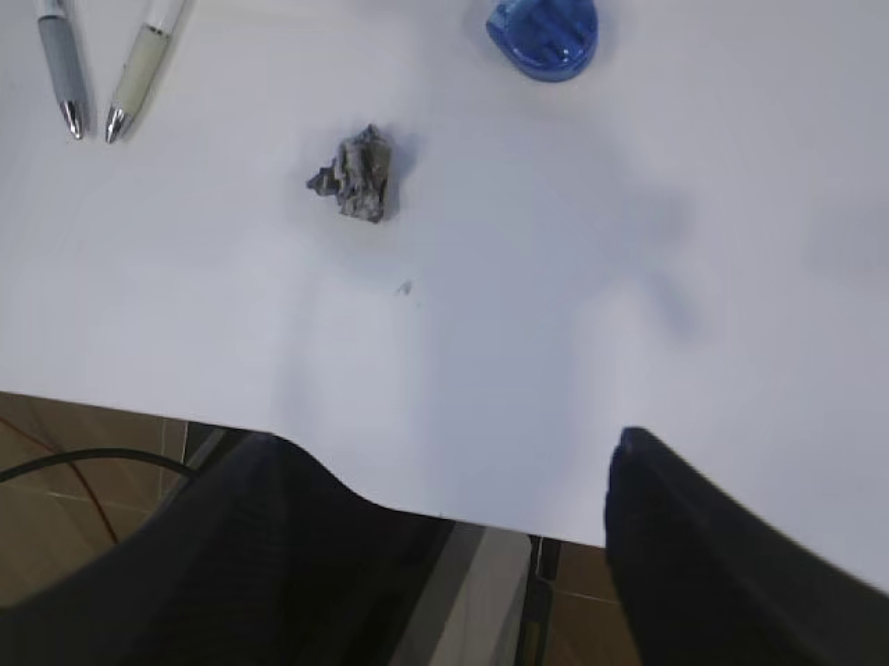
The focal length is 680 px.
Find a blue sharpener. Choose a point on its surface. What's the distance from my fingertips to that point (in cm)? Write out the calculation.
Where the fingertips would meet: pixel (440, 449), depth ≈ 12.1 cm
Blue sharpener: pixel (542, 31), depth ≈ 26.2 cm
Ahead = object depth - fingertip depth = 26.2 - 12.1 = 14.1 cm
Right of the fingertips ≈ 3.7 cm
Down from the fingertips ≈ -13.1 cm
Straight-line distance = sqrt(ahead^2 + right^2 + down^2) = sqrt(14.1^2 + 3.7^2 + (-13.1)^2) = 19.6 cm
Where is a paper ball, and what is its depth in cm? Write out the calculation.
Location: (359, 175)
Edges: (339, 206), (391, 141)
Apparent size = sqrt((391 - 339)^2 + (206 - 141)^2) = 83 px
Physical size ≈ 3.6 cm
Depth = focal length * physical size / apparent size = 680 * 3.6 / 83 = 29.5 cm
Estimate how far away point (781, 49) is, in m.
0.260
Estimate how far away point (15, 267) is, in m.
0.330
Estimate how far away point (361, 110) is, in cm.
29.3
